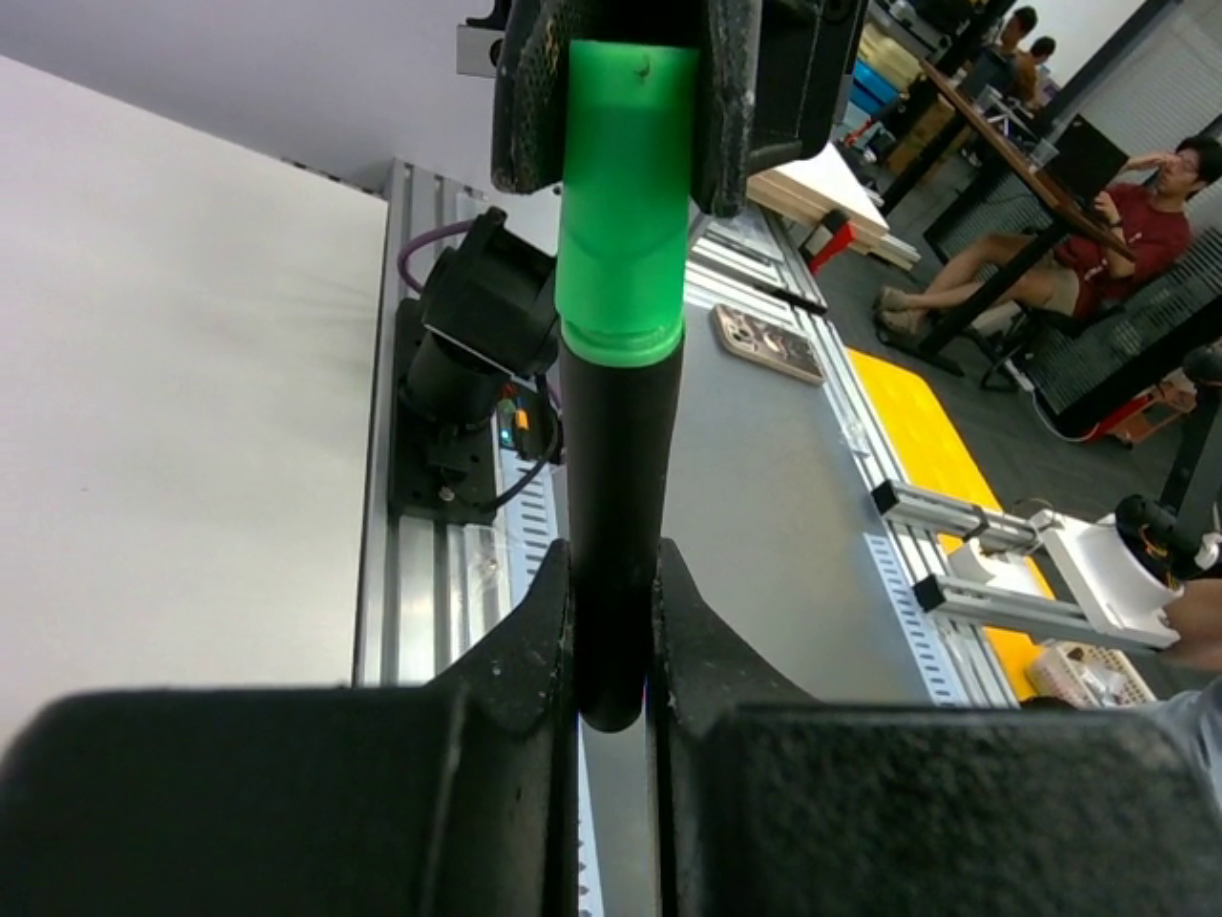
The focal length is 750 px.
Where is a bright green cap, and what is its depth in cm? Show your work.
Position in the image: (621, 258)
Endpoints: (616, 366), (632, 47)
Apparent size = √((632 - 616)² + (366 - 47)²) = 319 px
Physical size ≈ 3.4 cm
Distance from the camera = focal length × physical size / apparent size = 750 × 3.4 / 319 = 8.0 cm
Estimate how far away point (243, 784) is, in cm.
3.2
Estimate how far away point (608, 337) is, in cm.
9.0
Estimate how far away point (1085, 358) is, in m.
4.153
